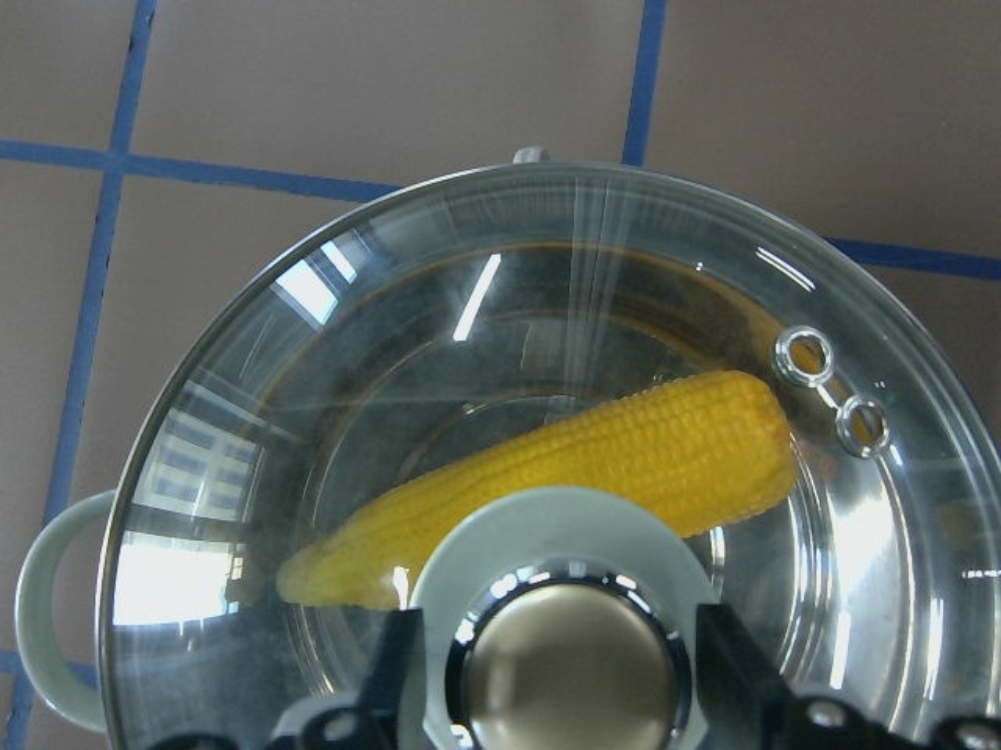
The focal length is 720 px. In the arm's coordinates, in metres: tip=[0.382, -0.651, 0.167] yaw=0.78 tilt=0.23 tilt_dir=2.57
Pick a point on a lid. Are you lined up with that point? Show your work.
Lid: pixel (293, 430)
Where the gripper would land: (559, 641)
Offset right in the image ~ -0.082 m
Offset up in the image ~ 0.051 m
Image right, in the arm's axes = (cos(yaw), sin(yaw)) = (cos(0.78), sin(0.78)) = (0.711, 0.703)
Image up, in the arm's axes = (-sin(yaw), cos(yaw)) = (-0.703, 0.711)
Move = offset right * image right + offset up * image up = -0.082 * (0.711, 0.703) + 0.051 * (-0.703, 0.711) = (-0.094, -0.021) m
Target = tip + move = (0.382, -0.651) + (-0.094, -0.021) = (0.288, -0.672) m
Length of the move = sqrt((-0.094)**2 + (-0.021)**2) = 0.096 m
Lined up (within 0.02 m)? 0.096 >= 0.02, so no
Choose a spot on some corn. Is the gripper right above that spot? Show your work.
Corn: pixel (693, 449)
Where the gripper would land: (559, 641)
Offset right in the image ~ 0.045 m
Offset up in the image ~ 0.044 m
Image right, in the arm's axes = (cos(yaw), sin(yaw)) = (cos(0.78), sin(0.78)) = (0.711, 0.703)
Image up, in the arm's axes = (-sin(yaw), cos(yaw)) = (-0.703, 0.711)
Move = offset right * image right + offset up * image up = 0.045 * (0.711, 0.703) + 0.044 * (-0.703, 0.711) = (0.001, 0.063) m
Target = tip + move = (0.382, -0.651) + (0.001, 0.063) = (0.383, -0.588) m
Length of the move = sqrt(0.001**2 + 0.063**2) = 0.063 m
Lined up (within 0.02 m)? 0.063 >= 0.02, so no
